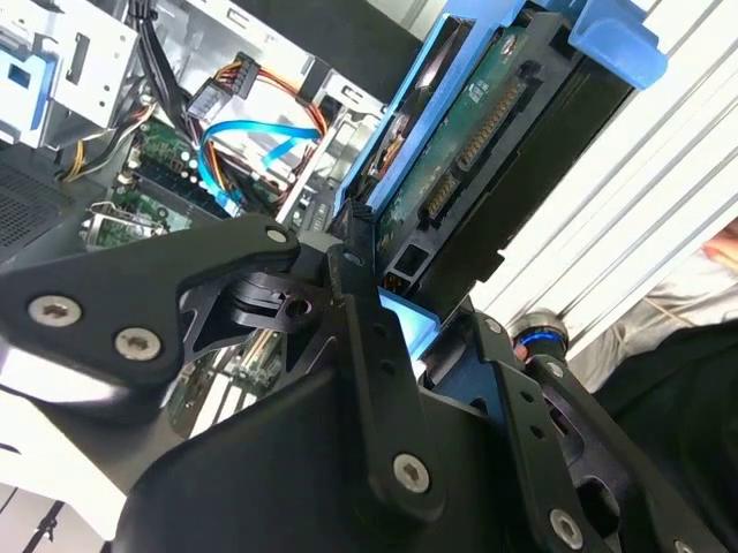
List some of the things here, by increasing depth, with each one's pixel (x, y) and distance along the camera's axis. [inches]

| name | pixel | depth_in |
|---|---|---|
| green circuit board | [469, 111] | 4.6 |
| blue flat cable | [294, 134] | 12.7 |
| green circuit board | [160, 144] | 16.6 |
| green circuit board | [112, 233] | 18.2 |

